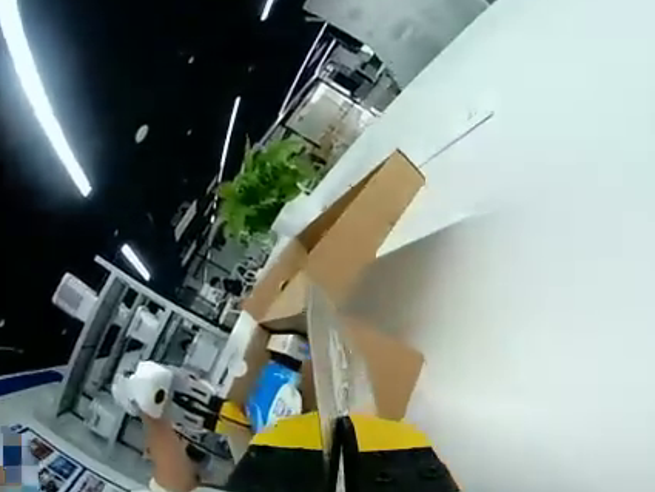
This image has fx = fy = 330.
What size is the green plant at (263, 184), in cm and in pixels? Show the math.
Real size: about 35.4 cm
Endpoints: (223, 229), (301, 143)
Apparent size = sqrt((301 - 223)^2 + (229 - 143)^2) = 116 px
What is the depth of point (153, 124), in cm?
301.4
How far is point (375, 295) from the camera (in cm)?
39.7
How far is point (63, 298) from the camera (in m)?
1.983
